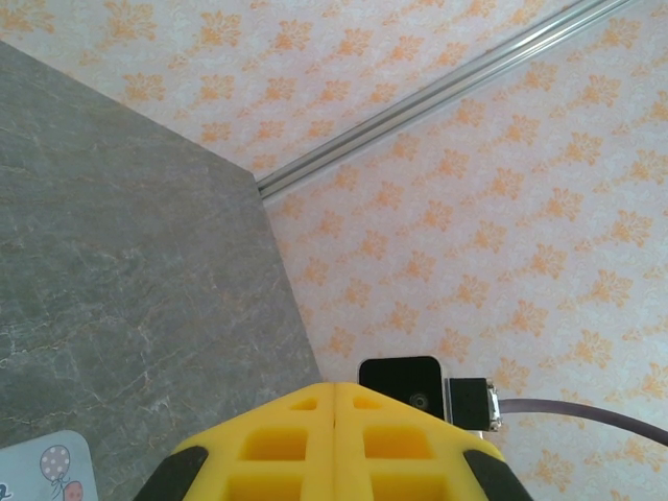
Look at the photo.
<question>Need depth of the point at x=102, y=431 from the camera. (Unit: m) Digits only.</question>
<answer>0.321</answer>
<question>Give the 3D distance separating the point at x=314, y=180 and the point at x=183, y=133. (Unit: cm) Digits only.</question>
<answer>27.6</answer>
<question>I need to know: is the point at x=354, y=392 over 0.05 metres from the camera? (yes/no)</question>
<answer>yes</answer>
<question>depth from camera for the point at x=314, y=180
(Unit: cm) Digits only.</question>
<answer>81.3</answer>
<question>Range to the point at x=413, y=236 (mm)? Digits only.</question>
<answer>725</answer>
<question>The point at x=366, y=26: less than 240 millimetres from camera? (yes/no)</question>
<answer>no</answer>
